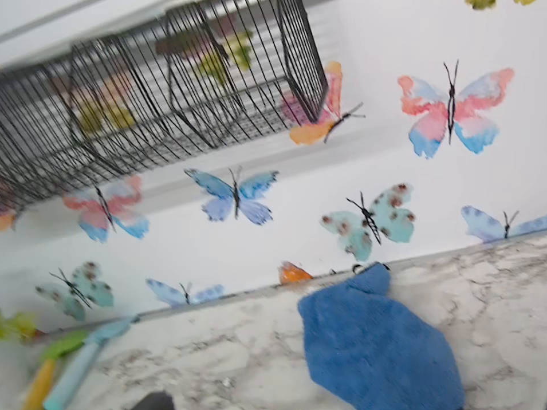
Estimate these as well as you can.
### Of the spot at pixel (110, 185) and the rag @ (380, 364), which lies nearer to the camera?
The rag @ (380, 364) is closest.

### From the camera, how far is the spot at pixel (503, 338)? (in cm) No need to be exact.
About 39 cm.

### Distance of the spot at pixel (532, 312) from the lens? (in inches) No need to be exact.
15 in, roughly.

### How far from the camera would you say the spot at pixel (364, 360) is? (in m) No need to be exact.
About 0.41 m from the camera.

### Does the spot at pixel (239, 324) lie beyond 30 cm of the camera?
Yes

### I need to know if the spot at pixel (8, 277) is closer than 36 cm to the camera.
No

